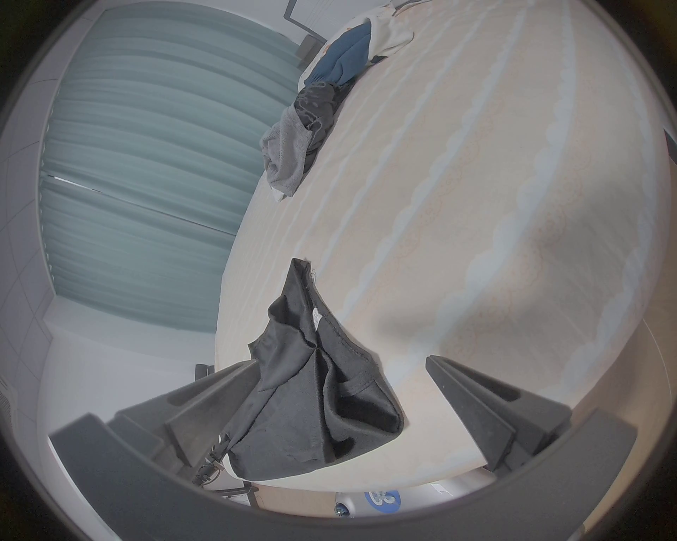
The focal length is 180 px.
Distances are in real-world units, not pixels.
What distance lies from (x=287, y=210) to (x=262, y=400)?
0.383 metres

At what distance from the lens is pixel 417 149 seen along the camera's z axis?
0.148 m

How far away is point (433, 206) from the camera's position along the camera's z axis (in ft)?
0.415

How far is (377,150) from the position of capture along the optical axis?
0.638 feet

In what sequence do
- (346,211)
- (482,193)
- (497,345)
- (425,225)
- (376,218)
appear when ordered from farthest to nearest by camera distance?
(346,211) → (376,218) → (425,225) → (482,193) → (497,345)

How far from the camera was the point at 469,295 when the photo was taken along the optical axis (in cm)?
9.5

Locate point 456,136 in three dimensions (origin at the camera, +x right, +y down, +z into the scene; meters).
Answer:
(0.101, -0.115, 0.117)

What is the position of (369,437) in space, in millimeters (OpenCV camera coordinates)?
(24, 127, 109)

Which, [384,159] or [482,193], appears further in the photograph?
[384,159]

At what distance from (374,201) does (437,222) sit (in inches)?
3.03

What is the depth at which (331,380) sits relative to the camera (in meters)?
0.149

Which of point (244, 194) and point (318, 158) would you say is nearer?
point (318, 158)

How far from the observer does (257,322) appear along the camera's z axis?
0.377m

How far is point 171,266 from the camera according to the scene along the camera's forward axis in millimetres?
1465

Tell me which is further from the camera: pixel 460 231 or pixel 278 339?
pixel 278 339

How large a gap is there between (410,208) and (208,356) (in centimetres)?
282.4

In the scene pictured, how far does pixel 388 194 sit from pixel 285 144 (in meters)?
0.289

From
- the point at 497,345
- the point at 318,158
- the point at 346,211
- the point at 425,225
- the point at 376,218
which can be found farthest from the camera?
the point at 318,158

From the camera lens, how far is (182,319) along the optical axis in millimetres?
1877

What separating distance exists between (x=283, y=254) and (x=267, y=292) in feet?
0.300

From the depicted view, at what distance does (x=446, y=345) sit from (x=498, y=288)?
0.150 ft

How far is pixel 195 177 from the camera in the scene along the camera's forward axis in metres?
1.142

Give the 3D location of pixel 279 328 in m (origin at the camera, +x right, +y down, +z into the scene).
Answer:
(-0.075, 0.073, 0.222)
